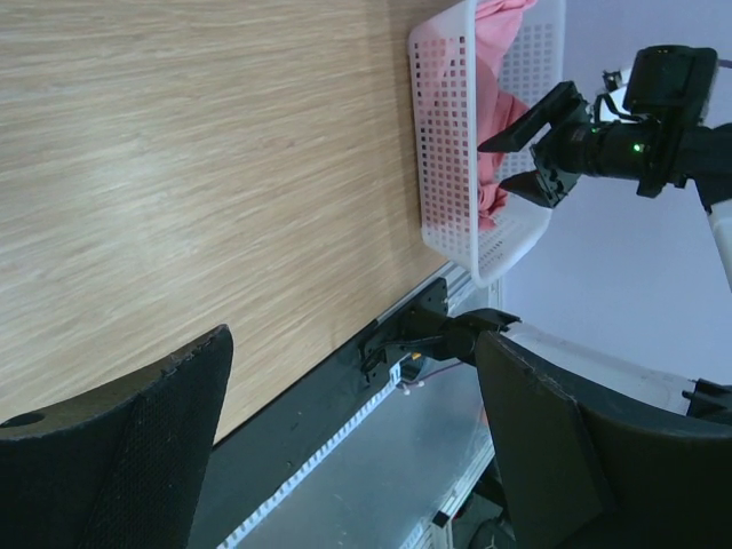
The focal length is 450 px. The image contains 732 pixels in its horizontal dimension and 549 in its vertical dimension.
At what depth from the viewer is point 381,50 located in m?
0.492

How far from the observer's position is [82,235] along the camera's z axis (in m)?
0.305

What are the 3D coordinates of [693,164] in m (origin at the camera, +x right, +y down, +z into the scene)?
(0.282, -0.097, 0.383)

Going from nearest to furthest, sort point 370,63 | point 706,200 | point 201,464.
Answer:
point 201,464, point 706,200, point 370,63

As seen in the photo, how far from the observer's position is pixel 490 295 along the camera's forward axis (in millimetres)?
860

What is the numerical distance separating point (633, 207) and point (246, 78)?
0.586m

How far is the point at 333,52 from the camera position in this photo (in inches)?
17.37

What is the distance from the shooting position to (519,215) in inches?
28.44

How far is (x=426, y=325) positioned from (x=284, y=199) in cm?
27.3

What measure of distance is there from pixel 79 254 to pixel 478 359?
28.8cm

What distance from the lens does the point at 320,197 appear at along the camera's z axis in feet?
1.543

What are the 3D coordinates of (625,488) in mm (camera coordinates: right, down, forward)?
(38, 31, 65)

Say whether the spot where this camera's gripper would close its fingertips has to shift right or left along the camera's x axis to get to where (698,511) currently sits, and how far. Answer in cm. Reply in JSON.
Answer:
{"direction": "right", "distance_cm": 4.5}

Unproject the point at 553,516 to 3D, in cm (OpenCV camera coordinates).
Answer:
(3.7, 4.8, 8.8)

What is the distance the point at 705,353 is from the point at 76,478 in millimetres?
858

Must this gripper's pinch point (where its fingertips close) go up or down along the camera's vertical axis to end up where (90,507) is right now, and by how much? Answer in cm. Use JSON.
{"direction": "down", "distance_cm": 1.7}

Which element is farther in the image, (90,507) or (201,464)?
(201,464)

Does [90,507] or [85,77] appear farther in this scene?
[85,77]

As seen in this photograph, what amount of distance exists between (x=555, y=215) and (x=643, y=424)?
75.1cm

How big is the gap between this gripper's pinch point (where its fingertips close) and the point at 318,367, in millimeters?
386

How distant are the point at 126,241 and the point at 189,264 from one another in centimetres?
5.5

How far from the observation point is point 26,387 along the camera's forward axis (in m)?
0.299

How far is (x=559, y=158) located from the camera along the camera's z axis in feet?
1.619

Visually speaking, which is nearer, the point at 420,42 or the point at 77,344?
the point at 77,344

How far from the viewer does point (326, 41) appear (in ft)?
1.418

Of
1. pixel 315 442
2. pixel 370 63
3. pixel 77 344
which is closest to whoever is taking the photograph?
pixel 77 344

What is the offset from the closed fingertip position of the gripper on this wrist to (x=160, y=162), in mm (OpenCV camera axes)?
(-152, -104, 186)
